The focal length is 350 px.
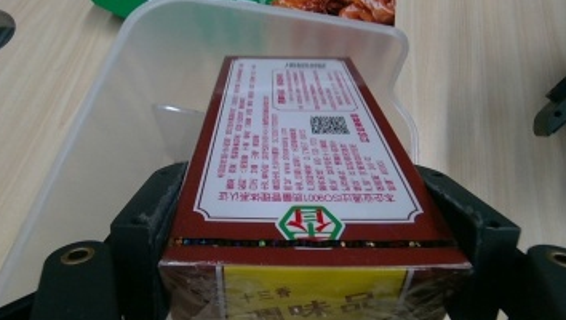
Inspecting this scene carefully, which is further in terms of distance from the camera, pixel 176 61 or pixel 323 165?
pixel 176 61

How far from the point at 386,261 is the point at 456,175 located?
19.2cm

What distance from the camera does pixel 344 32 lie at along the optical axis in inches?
6.17

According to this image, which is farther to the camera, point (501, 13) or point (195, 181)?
point (501, 13)

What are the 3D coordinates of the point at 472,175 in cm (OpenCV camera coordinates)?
(12.6, 1.0, 23.7)

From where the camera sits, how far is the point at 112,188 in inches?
5.94

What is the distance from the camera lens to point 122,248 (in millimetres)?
66

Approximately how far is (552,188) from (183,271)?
26.4cm

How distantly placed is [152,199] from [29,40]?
256 millimetres

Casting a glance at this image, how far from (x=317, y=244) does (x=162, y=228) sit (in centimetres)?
3.3

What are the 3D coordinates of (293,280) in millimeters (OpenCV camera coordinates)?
(2, 24, 68)

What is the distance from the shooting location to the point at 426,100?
25.9cm

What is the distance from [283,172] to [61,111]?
0.683ft

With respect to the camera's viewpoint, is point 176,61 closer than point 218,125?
No

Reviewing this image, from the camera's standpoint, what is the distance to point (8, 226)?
19.2cm

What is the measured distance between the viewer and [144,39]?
0.505 feet

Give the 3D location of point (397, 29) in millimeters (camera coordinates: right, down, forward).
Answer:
(51, -58, 157)

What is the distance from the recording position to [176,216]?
75 millimetres

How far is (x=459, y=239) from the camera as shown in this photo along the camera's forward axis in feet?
0.245

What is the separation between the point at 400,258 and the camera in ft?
0.229

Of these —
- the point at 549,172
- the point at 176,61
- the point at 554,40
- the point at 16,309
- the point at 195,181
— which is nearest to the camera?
the point at 16,309

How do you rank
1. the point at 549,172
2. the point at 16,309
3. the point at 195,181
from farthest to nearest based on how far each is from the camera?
the point at 549,172, the point at 195,181, the point at 16,309
